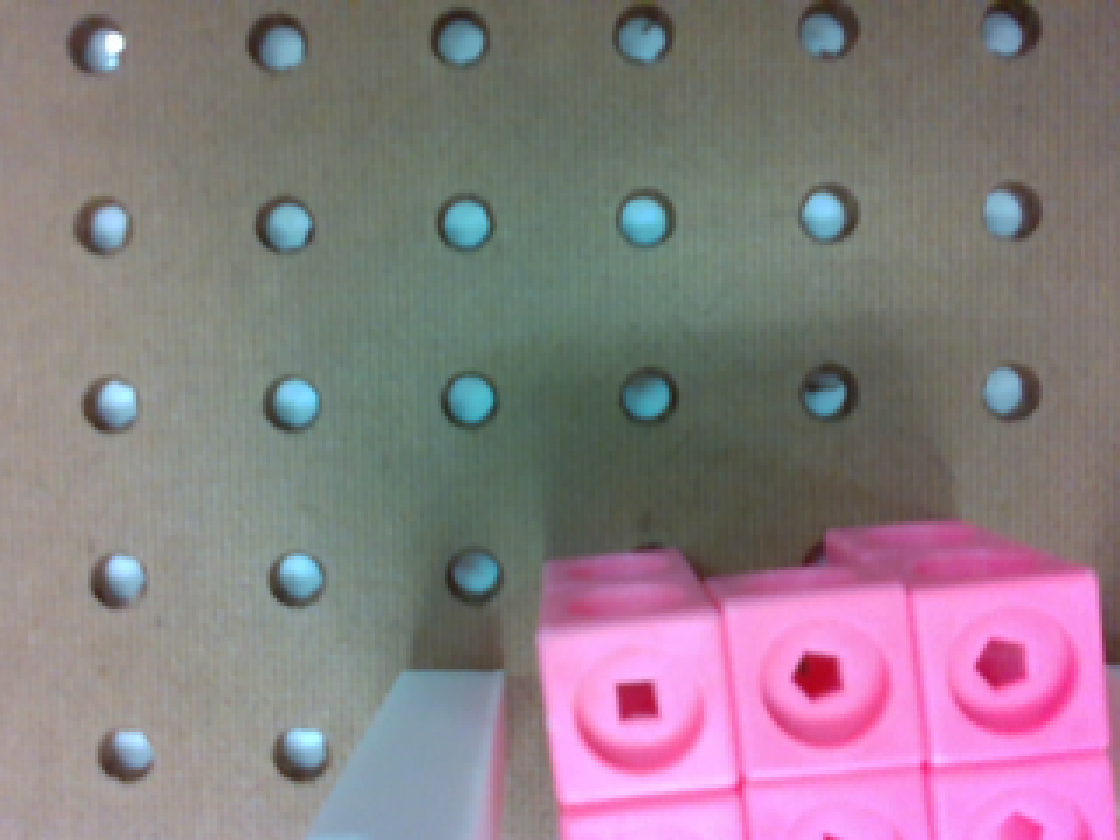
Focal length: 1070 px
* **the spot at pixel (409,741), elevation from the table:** 1.0 inches.
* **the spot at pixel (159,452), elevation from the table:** 0.0 inches.
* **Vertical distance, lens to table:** 6.0 inches.
